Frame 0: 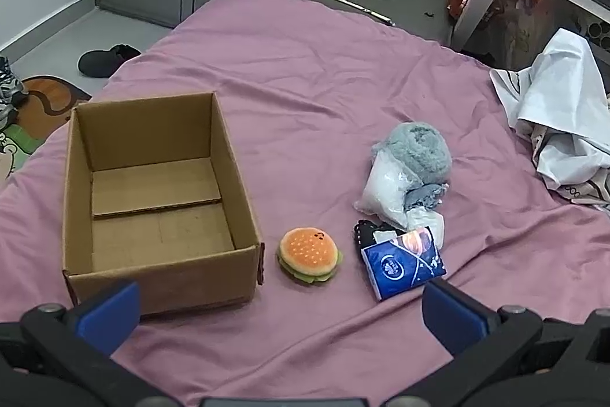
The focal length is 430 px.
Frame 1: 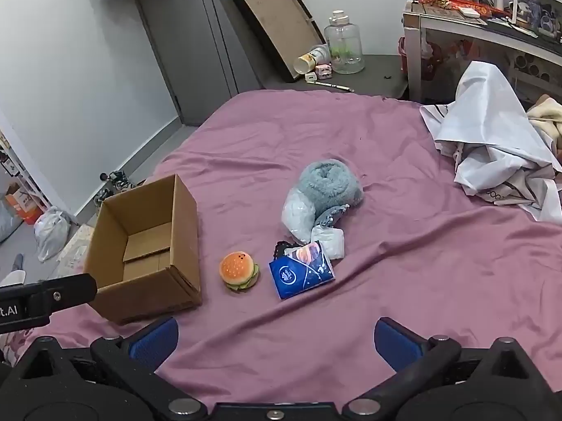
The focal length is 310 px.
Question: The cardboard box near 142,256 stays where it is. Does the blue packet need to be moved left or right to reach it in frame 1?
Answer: Left.

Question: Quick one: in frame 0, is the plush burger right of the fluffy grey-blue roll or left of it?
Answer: Left.

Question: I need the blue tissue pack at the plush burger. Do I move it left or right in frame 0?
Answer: Left.

